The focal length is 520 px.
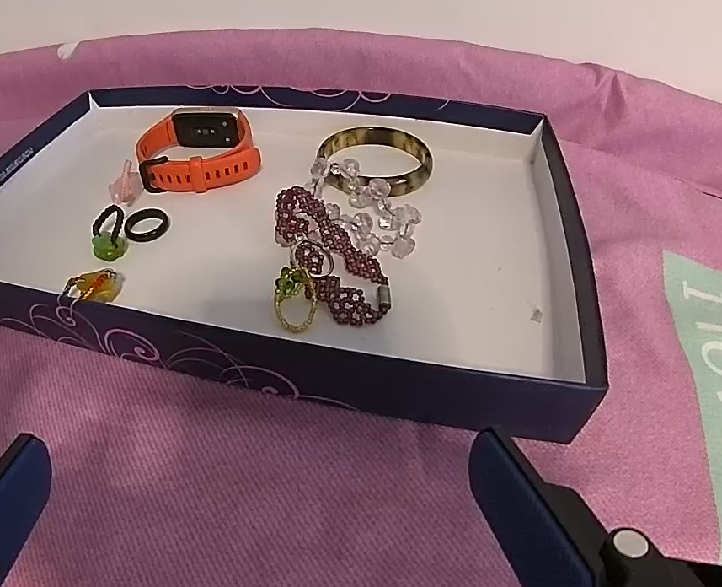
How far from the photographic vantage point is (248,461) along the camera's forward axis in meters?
0.15

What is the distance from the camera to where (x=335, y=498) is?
5.71 inches

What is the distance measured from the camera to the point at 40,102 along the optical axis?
0.38 m

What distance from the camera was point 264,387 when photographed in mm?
167

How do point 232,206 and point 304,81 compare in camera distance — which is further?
point 304,81

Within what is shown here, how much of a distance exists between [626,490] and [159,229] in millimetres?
221

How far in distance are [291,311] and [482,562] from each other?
0.12m

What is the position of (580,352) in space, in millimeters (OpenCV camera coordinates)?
(76, 20, 167)

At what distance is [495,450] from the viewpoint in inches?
4.11

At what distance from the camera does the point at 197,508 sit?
139 millimetres

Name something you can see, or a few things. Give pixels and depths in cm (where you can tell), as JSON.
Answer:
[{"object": "mottled bangle", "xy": [377, 158]}, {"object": "shallow dark blue box", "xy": [220, 363], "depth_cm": 16.3}, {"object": "yellow-orange charm", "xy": [94, 286], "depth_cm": 18.9}, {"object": "green charm", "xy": [104, 245], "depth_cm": 21.2}, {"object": "purple beaded bracelet", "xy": [361, 260]}, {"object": "orange watch", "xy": [200, 156]}]

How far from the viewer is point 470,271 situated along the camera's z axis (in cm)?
21.8

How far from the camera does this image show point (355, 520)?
0.14 meters

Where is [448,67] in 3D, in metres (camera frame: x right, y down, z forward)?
(0.065, -0.152, 0.327)

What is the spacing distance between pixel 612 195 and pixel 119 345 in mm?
258

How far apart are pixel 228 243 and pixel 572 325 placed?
0.15 metres

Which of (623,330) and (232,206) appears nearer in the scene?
(623,330)

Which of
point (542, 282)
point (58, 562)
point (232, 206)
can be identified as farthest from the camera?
point (232, 206)
